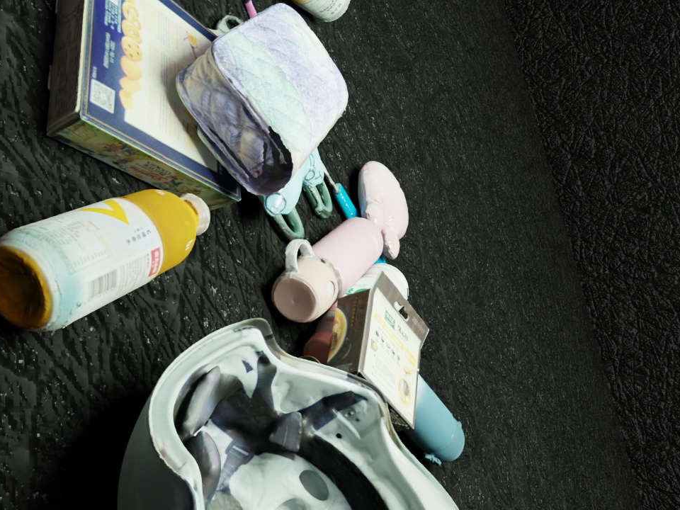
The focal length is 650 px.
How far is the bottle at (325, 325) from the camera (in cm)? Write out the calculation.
Opposite edges: (302, 357), (403, 275)
True size across the view: about 15.3 cm
Size in pixels = sqrt((403 - 302)^2 + (357 - 275)^2) = 130 px
Depth = focal length * true size / size in pixels = 650 * 15.3 / 130 = 76.5 cm
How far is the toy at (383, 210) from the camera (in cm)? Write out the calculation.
Opposite edges: (374, 161), (394, 259)
True size across the view: about 14.2 cm
Size in pixels = sqrt((394 - 374)^2 + (259 - 161)^2) = 100 px
Depth = focal length * true size / size in pixels = 650 * 14.2 / 100 = 92.3 cm
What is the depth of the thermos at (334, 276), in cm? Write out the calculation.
Opposite edges: (369, 220), (280, 313)
True size across the view: about 14.6 cm
Size in pixels = sqrt((369 - 280)^2 + (313 - 220)^2) = 129 px
Depth = focal length * true size / size in pixels = 650 * 14.6 / 129 = 73.6 cm
